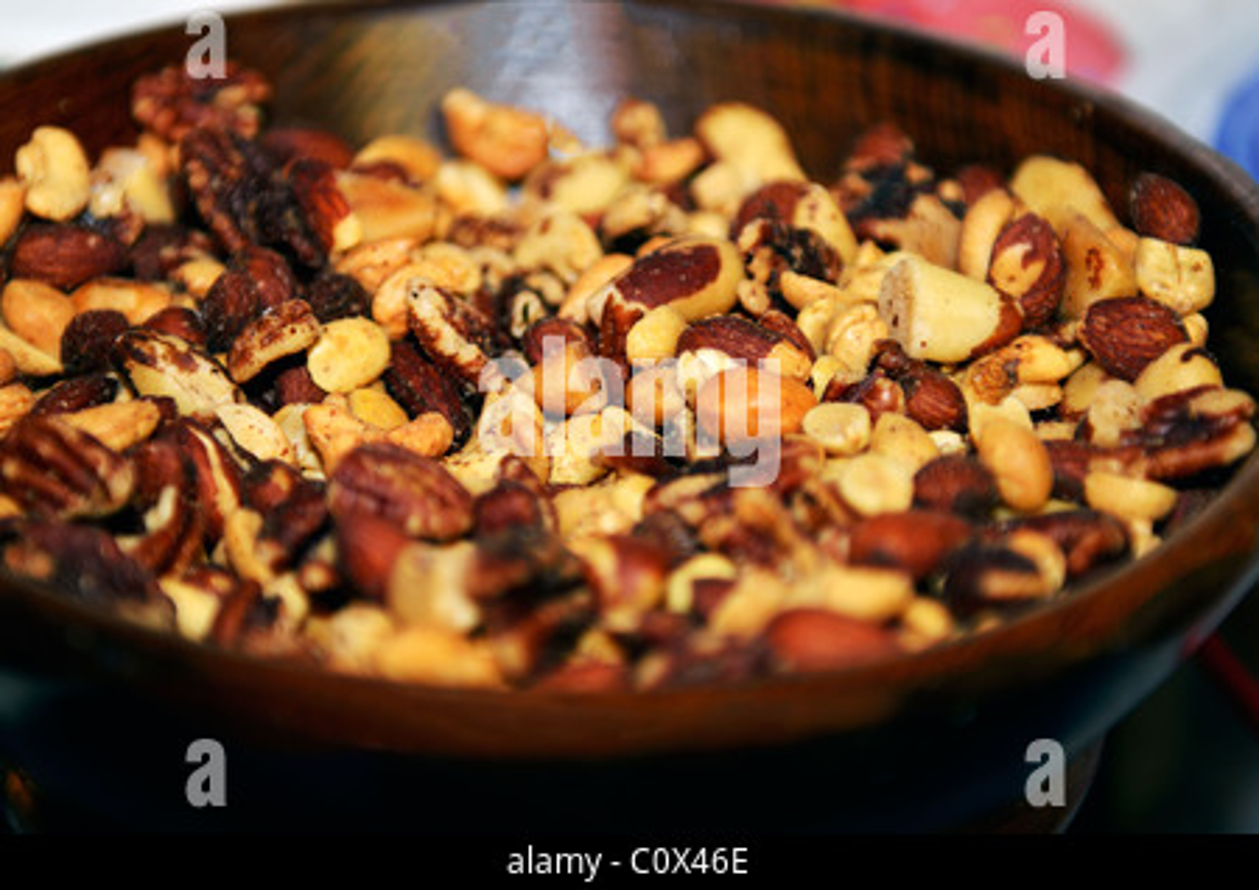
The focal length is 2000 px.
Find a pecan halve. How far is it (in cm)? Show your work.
Position in the image: (401, 491)
Edges: (334, 471), (471, 513)
Span in pixels = √((471 - 334)² + (513 - 471)²) = 143 px
True span ≈ 2.2 cm
Depth = focal length · true span / span in pixels = 2000 · 2.2 / 143 = 30.8 cm
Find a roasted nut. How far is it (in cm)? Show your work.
Position in the image: (944, 312)
Edges: (879, 292), (1016, 331)
Span in pixels = √((1016 - 879)² + (331 - 292)²) = 142 px
True span ≈ 2.5 cm
Depth = focal length · true span / span in pixels = 2000 · 2.5 / 142 = 35.2 cm
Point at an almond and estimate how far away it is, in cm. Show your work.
Position in the image: (745, 345)
Edges: (686, 328), (809, 362)
Span in pixels = √((809 - 686)² + (362 - 328)²) = 128 px
True span ≈ 2.3 cm
Depth = focal length · true span / span in pixels = 2000 · 2.3 / 128 = 35.9 cm
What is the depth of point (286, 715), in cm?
26.1
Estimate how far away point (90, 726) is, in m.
0.27
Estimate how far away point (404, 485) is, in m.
0.31
